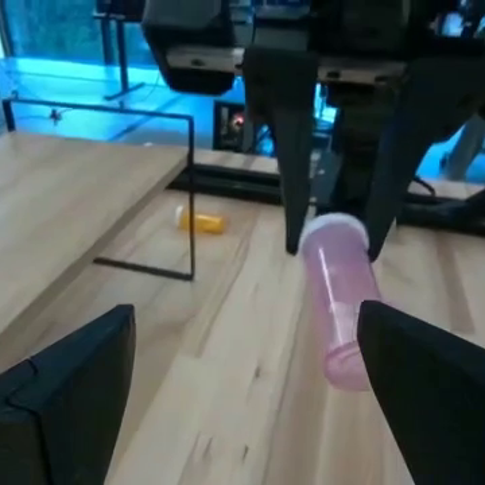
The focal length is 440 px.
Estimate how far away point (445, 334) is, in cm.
8.4
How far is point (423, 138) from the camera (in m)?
0.165
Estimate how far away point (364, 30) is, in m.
0.172
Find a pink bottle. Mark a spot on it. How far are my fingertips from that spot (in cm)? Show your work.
Where the fingertips would meet: at (247, 323), depth: about 11.0 cm
Pink bottle: at (334, 244), depth: about 16.0 cm
Ahead = object depth - fingertip depth = 16.0 - 11.0 = 5.0 cm
Right of the fingertips: about 3.7 cm
Down from the fingertips: about -2.0 cm
Straight-line distance = sqrt(ahead^2 + right^2 + down^2) = sqrt(5.0^2 + 3.7^2 + (-2.0)^2) = 6.5 cm
